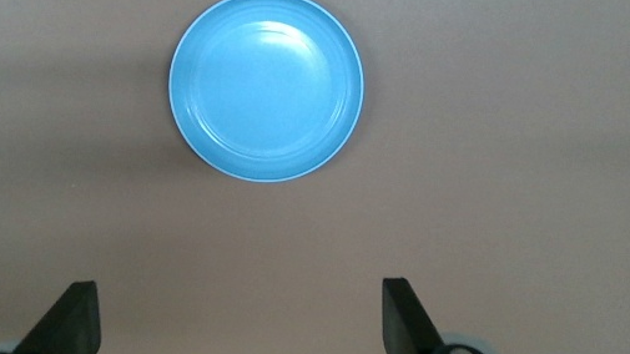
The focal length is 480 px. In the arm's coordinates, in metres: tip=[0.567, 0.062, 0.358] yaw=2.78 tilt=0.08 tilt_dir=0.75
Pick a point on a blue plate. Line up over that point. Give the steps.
Blue plate: at (266, 80)
Where the gripper would land: (271, 104)
Gap right in the image ≈ -0.005 m
Gap up in the image ≈ 0.025 m
Image right, in the arm's axes = (cos(yaw), sin(yaw)) = (cos(2.78), sin(2.78)) = (-0.935, 0.354)
Image up, in the arm's axes = (-sin(yaw), cos(yaw)) = (-0.354, -0.935)
Move = gap right * image right + gap up * image up = -0.005 * (-0.935, 0.354) + 0.025 * (-0.354, -0.935) = (-0.004, -0.025) m
New position = tip + move = (0.567, 0.062) + (-0.004, -0.025) = (0.563, 0.037) m
Length of the move = sqrt((-0.004)^2 + (-0.025)^2) = 0.025 m
Lined up already (within 0.02 m)? 0.025 >= 0.02, so no
